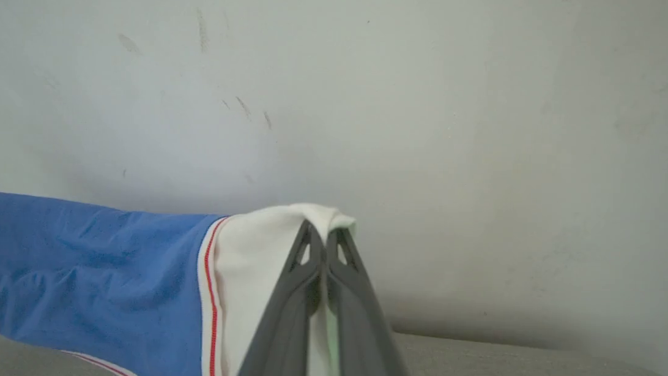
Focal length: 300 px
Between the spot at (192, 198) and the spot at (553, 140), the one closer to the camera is the spot at (553, 140).
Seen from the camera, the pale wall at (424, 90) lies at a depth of 20.5 centimetres.
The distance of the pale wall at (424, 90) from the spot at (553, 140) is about 9.9 centimetres.
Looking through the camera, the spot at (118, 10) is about 19.4 centimetres away.
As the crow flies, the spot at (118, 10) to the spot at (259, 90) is 10.6 centimetres.
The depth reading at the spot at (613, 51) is 17.1 centimetres.
